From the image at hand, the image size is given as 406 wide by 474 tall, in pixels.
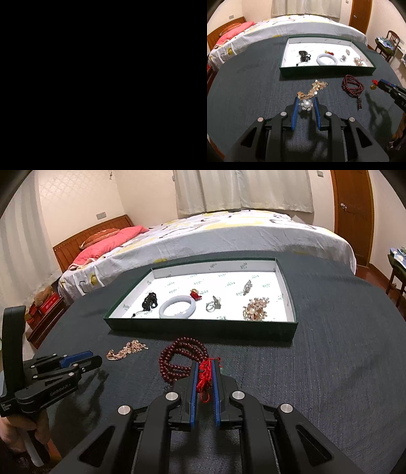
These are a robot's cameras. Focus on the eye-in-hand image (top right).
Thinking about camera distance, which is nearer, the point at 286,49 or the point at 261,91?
the point at 261,91

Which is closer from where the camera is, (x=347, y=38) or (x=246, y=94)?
(x=246, y=94)

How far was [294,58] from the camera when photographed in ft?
0.806

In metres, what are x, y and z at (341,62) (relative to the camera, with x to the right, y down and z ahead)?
(0.125, -0.065, 0.245)

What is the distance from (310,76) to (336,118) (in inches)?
5.57

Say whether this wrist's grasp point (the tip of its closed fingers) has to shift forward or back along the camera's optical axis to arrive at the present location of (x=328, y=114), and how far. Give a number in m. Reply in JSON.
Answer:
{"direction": "back", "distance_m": 0.056}

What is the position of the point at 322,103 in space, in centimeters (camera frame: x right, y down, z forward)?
(3.3, 4.9, 15.4)

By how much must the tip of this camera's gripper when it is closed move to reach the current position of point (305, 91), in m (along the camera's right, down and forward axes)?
(-0.001, -0.011, 0.042)

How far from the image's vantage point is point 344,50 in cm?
30.3

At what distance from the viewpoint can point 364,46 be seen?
44.1 cm

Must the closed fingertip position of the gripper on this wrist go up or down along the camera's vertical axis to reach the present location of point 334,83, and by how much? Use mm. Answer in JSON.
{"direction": "up", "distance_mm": 27}

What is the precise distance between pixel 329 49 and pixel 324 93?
0.214 m

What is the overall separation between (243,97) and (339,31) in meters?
0.703

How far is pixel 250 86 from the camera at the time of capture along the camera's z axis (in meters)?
0.174

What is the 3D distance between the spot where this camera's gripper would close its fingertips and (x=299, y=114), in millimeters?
35

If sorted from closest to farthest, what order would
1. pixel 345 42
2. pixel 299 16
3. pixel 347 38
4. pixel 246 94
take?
pixel 246 94
pixel 345 42
pixel 347 38
pixel 299 16

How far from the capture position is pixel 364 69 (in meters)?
0.196

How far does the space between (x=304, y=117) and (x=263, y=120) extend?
88 mm

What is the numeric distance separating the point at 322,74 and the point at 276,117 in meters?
0.158

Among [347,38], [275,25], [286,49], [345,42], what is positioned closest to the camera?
[286,49]

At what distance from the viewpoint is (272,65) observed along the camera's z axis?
22.6 centimetres

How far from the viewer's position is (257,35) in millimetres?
439

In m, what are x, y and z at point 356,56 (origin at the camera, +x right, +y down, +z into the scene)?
(0.228, -0.109, 0.281)

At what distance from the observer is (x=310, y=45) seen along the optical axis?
309 millimetres

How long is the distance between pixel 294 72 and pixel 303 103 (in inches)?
3.52

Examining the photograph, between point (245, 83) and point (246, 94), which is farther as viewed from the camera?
point (245, 83)

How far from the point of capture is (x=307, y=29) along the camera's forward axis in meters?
0.469
